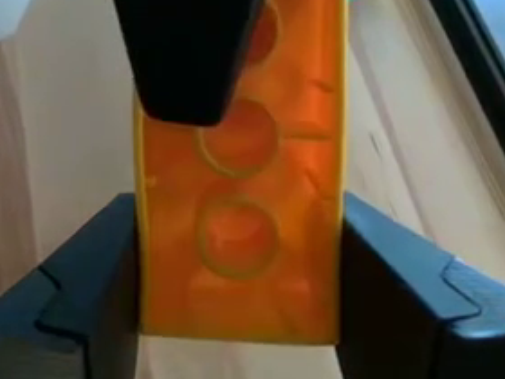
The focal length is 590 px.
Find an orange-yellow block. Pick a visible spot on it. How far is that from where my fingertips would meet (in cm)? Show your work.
Where the fingertips would meet: at (229, 215), depth: about 10.9 cm
Orange-yellow block: at (237, 179), depth: about 8.7 cm
Ahead = object depth - fingertip depth = 8.7 - 10.9 = -2.2 cm
Right of the fingertips: about -0.1 cm
Down from the fingertips: about -0.9 cm
Distance = sqrt(ahead^2 + right^2 + down^2) = sqrt((-2.2)^2 + (-0.1)^2 + (-0.9)^2) = 2.4 cm
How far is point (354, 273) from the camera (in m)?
0.081
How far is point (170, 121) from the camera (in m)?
0.086
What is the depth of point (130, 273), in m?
0.084
